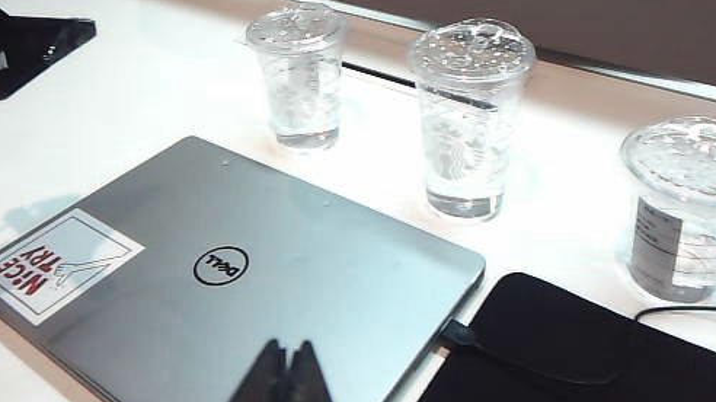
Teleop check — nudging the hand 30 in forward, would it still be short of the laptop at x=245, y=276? no
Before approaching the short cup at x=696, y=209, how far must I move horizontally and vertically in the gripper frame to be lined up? It's 8.5 in right and 7.3 in down in the gripper's frame.
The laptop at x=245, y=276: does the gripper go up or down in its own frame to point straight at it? In the gripper's own frame, pointing straight at the laptop at x=245, y=276 requires the gripper to move down.
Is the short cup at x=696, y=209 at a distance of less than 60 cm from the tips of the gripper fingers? yes
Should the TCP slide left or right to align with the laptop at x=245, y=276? Left for the laptop at x=245, y=276.
